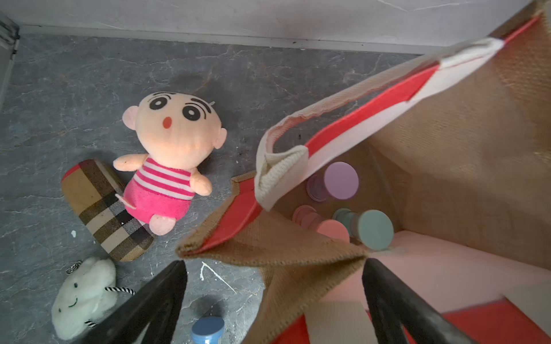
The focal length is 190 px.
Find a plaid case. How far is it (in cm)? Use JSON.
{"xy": [90, 183], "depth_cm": 27.9}
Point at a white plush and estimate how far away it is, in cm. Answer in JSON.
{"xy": [83, 300], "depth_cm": 24.8}
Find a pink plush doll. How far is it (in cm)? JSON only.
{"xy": [175, 122], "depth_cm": 24.5}
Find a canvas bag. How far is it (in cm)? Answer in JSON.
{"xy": [452, 164], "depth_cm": 20.2}
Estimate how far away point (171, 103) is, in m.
0.252
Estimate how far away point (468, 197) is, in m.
0.198
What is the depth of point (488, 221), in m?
0.185
